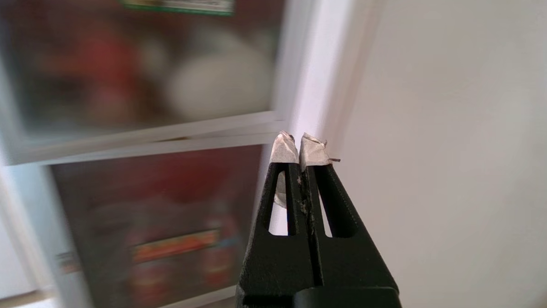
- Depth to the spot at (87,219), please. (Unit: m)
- 0.779 meters
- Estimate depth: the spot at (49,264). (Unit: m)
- 0.805 meters
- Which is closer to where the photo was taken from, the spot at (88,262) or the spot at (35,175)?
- the spot at (35,175)
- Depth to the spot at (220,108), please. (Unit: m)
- 0.796 meters
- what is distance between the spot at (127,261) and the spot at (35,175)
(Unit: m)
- 0.389 meters
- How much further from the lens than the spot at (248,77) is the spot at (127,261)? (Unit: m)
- 0.131 meters
